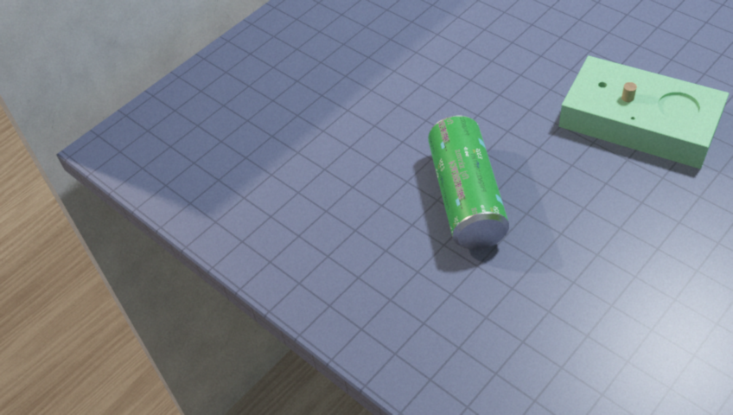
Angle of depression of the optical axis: 51 degrees
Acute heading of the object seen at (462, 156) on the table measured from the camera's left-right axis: 82 degrees
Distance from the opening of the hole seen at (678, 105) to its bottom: 0.4 centimeters
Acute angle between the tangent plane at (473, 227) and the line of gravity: 1 degree
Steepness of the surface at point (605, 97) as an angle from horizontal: 0 degrees
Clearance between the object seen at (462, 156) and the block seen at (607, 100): 8.9 centimeters
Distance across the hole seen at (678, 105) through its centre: 4.1 centimeters
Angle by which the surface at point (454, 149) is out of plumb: 72 degrees
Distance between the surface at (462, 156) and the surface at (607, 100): 17.5 centimeters
